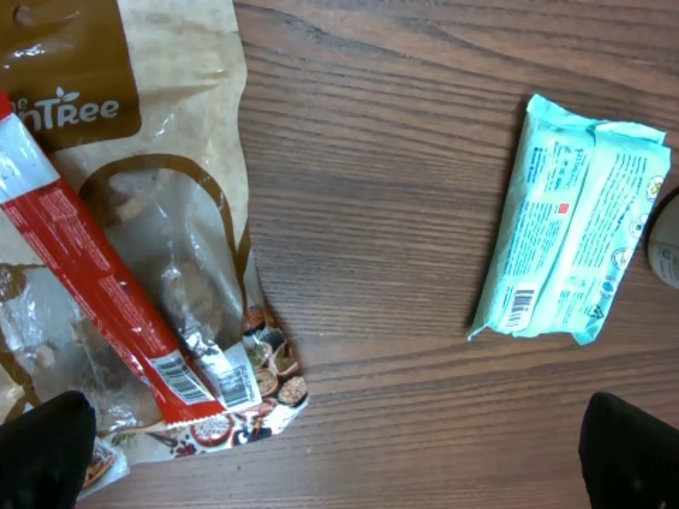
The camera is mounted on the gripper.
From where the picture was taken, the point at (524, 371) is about 11.6 inches away.
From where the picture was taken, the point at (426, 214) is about 9.5 inches away.
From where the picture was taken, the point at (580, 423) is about 3.5 inches away.
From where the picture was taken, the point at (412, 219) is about 9.5 inches away.
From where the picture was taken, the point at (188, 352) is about 8.1 inches away.
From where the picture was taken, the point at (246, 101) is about 8.0 inches away.
